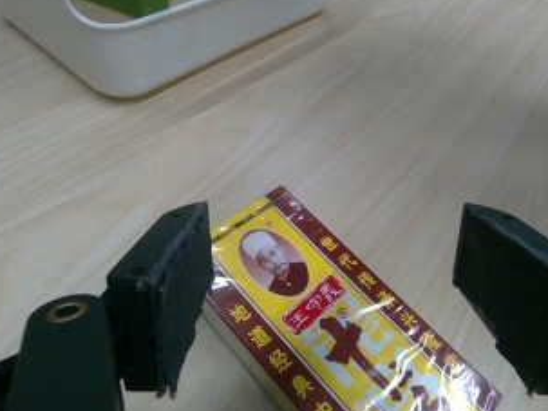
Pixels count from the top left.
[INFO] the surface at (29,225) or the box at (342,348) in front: box at (342,348)
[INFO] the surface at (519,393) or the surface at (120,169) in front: surface at (519,393)
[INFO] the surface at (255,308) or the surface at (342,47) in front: surface at (255,308)
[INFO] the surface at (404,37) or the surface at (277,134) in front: surface at (277,134)
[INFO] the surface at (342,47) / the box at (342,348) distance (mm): 236
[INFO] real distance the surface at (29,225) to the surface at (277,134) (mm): 132
